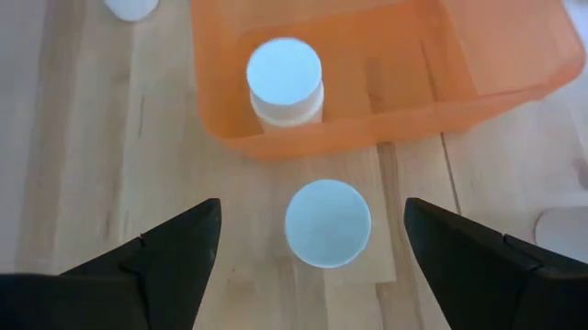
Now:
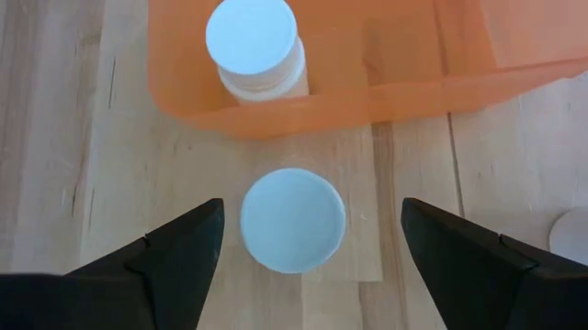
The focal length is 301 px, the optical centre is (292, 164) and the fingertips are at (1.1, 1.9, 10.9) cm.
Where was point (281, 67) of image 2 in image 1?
[309, 99]
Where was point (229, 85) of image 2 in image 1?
[262, 115]
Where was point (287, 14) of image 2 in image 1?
[313, 58]
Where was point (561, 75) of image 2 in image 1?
[530, 98]
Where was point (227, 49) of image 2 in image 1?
[265, 84]
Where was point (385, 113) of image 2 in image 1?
[389, 134]
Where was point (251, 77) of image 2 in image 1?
[285, 107]
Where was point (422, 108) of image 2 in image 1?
[420, 129]
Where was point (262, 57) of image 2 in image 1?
[294, 90]
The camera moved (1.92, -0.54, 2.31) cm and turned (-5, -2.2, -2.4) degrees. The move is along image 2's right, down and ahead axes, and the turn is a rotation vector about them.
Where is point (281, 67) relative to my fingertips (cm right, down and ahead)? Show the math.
Match in image 1: (309, 99)
Lens distortion: small
Corrected for the turn = (309, 99) rotated by (5, 2.2, 2.4) degrees = (324, 72)
Parallax in x = 324 − 281 = 43 px
Pixels from centre = 324 − 292 = 32 px
Depth = (focal length × move right − pixels from centre × move ahead) ÷ parallax = (301 × 1.92 − 32 × 2.31) ÷ 43 = (577.92 − 73.92) ÷ 43 = 504 ÷ 43 = 11.7 cm
Right of the camera = (x − centre x) × depth ÷ focal length = (281 − 292) × 11.7 ÷ 301 = -0.4 cm
Down from the camera = (y − centre y) × depth ÷ focal length = (67 − 164) × 11.7 ÷ 301 = -3.8 cm
From the fingertips = (right, down, depth) − fingertips = (-0.4, -3.8, 11.7) − (1.1, 1.9, 10.9) = (-1.5, -5.7, 0.8) cm
Between the fingers? no
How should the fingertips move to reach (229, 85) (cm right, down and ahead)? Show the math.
Match in image 1: (262, 115)
Lens distortion: small
Corrected for the turn = (262, 115) rotated by (5, 2.2, 2.4) degrees = (276, 87)
Parallax in x = 276 − 229 = 47 px
Pixels from centre = 276 − 292 = -16 px
Depth = (focal length × move right − pixels from centre × move ahead) ÷ parallax = (301 × 1.92 − (-16) × 2.31) ÷ 47 = (577.92 − (-36.96)) ÷ 47 = 614.88 ÷ 47 = 13.1 cm
Right of the camera = (x − centre x) × depth ÷ focal length = (229 − 292) × 13.1 ÷ 301 = -2.7 cm
Down from the camera = (y − centre y) × depth ÷ focal length = (85 − 164) × 13.1 ÷ 301 = -3.4 cm
From the fingertips = (right, down, depth) − fingertips = (-2.7, -3.4, 13.1) − (1.1, 1.9, 10.9) = (-3.8, -5.3, 2.2) cm
Between the fingers? no
